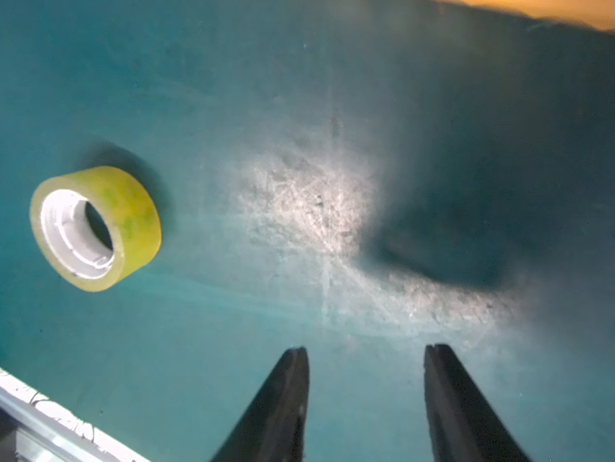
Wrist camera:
Before approaching the tape roll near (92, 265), the arm must first move 10.6 cm left and 0.4 cm up.
The along-axis distance from the fingertips to the tape roll works out to 4.2 cm.
